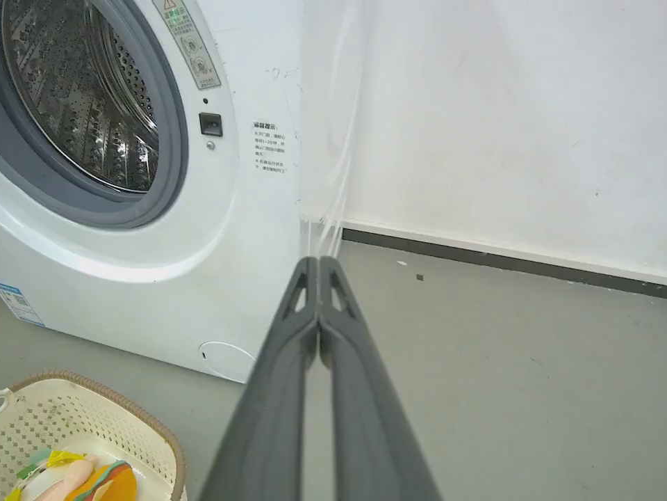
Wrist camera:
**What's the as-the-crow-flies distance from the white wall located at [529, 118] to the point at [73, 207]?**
85.3 cm

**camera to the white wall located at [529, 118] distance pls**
73.3 cm

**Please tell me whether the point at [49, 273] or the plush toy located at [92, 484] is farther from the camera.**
The point at [49, 273]

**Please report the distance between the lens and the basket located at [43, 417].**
47.1 cm

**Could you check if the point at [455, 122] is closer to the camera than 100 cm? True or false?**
True

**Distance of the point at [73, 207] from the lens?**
45.5 cm

